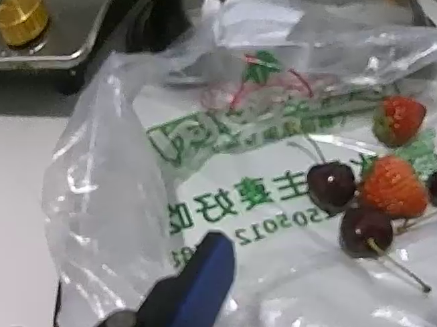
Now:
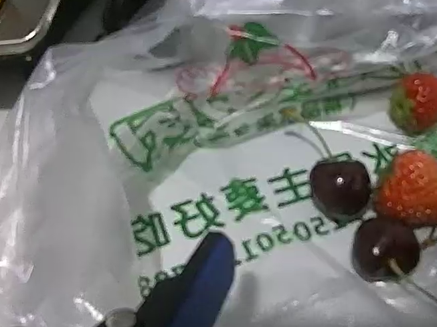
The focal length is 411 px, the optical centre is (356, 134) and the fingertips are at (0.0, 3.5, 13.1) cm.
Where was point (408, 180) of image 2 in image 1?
[384, 177]
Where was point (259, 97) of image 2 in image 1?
[267, 112]
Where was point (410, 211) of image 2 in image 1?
[386, 202]
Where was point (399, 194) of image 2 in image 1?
[377, 188]
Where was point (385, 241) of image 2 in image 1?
[365, 224]
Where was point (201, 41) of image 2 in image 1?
[220, 66]
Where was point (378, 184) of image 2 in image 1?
[361, 182]
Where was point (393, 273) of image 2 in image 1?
[372, 250]
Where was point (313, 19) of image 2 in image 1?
[310, 49]
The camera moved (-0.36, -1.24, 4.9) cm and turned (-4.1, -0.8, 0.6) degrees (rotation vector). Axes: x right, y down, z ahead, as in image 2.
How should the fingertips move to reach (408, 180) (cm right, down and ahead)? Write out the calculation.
Match in image 1: (384, 177)
Lens distortion: small
Without the rotation = (384, 177) rotated by (4.1, 0.8, -0.6) degrees = (390, 147)
Shift in y = 147 − 180 = -33 px
Pixels from centre = 147 − 134 = 13 px
Depth = (focal length × move down − pixels from centre × move ahead) / shift = (411 × (-1.24) − 13 × 4.9) / (-33) = (-509.64 − 63.7) / (-33) = -573.34 / (-33) = 17.4 cm
Right of the camera = (x − centre x) × depth / focal length = (408 − 356) × 17.4 / 411 = 2.2 cm
Down from the camera = (y − centre y) × depth / focal length = (180 − 134) × 17.4 / 411 = 1.9 cm
Offset = (right, down, depth) − fingertips = (2.2, 1.9, 17.4) − (0.0, 3.5, 13.1) = (2.2, -1.6, 4.3) cm
Between the fingers? no
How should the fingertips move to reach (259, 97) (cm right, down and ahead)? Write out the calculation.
Match in image 1: (267, 112)
Lens distortion: too large to triangulate
Depth by eye ≈ 20.3 cm
Right of the camera = (x − centre x) × depth / focal length = (259 − 356) × 20.3 / 411 = -4.8 cm
Down from the camera = (y − centre y) × depth / focal length = (97 − 134) × 20.3 / 411 = -1.8 cm
Offset = (right, down, depth) − fingertips = (-4.8, -1.8, 20.3) − (0.0, 3.5, 13.1) = (-4.8, -5.3, 7.2) cm
Between the fingers? no
